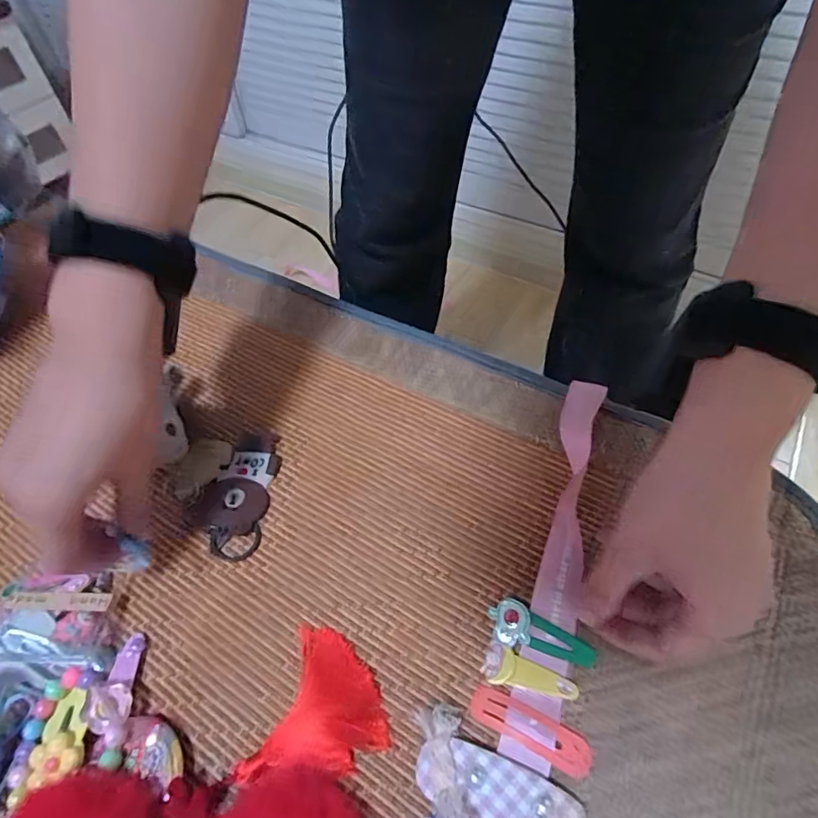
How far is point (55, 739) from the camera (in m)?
0.247
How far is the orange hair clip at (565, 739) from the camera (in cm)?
24.3
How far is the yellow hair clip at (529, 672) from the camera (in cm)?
25.4
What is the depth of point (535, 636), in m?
0.259
